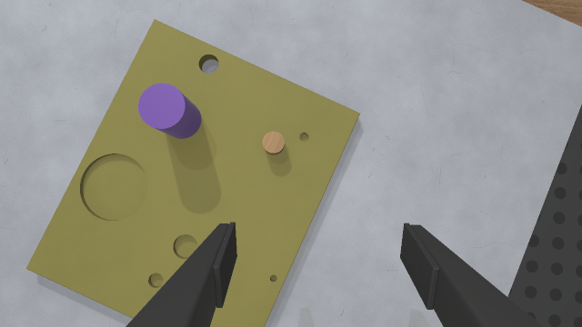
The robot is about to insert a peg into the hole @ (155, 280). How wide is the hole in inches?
Approximately 0.4 in.
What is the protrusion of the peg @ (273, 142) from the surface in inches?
Approximately 0.5 in.
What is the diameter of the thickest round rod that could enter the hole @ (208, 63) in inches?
Approximately 0.6 in.
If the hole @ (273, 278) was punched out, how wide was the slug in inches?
Approximately 0.2 in.
